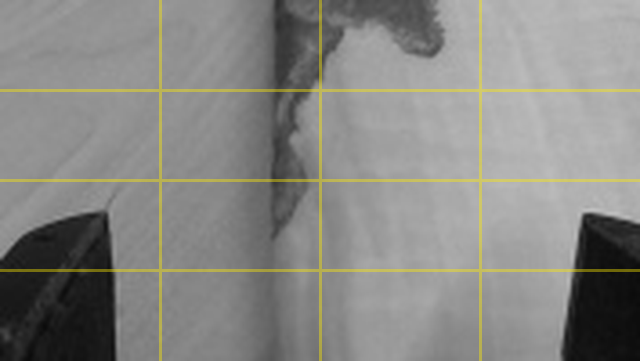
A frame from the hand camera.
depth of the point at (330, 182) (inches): 5.7
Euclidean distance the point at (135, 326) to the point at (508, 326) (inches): 2.5
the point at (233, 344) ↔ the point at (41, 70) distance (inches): 2.9
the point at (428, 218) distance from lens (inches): 5.5
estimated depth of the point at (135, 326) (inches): 5.4
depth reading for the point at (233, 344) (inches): 5.4
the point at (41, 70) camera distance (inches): 6.5
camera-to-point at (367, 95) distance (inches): 6.0
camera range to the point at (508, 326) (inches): 4.9
